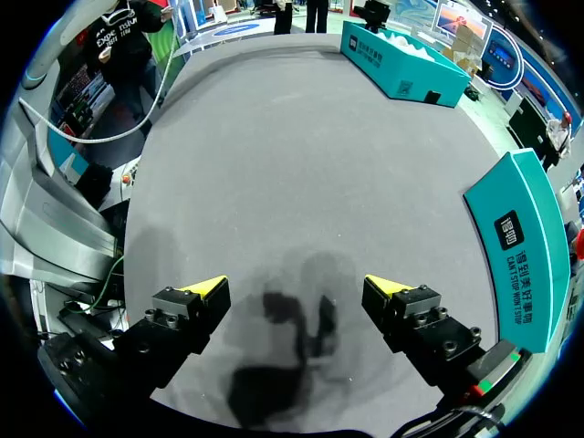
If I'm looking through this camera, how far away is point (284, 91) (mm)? 396 mm
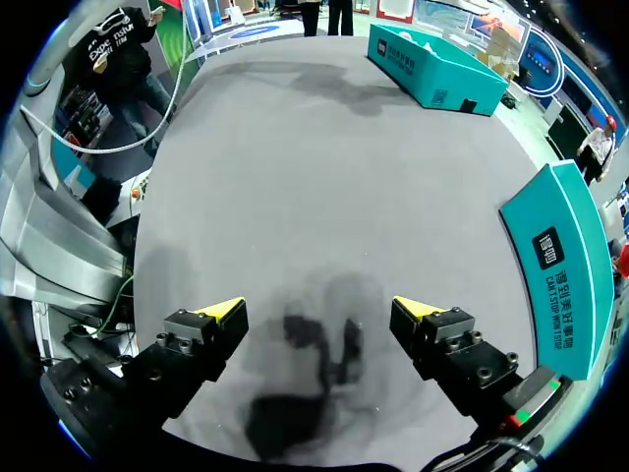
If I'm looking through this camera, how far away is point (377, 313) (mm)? 217 mm
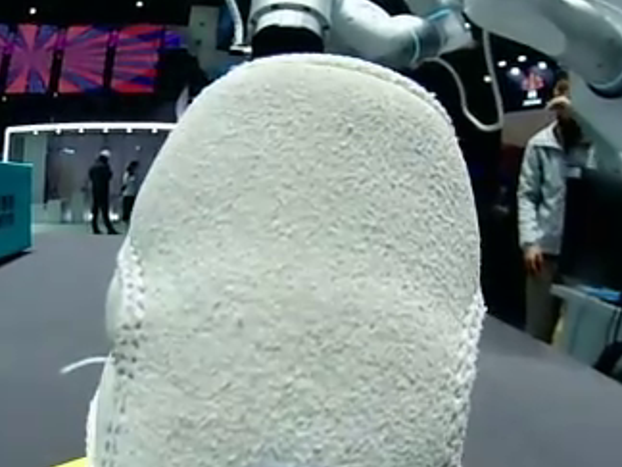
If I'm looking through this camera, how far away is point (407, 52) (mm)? 636 mm
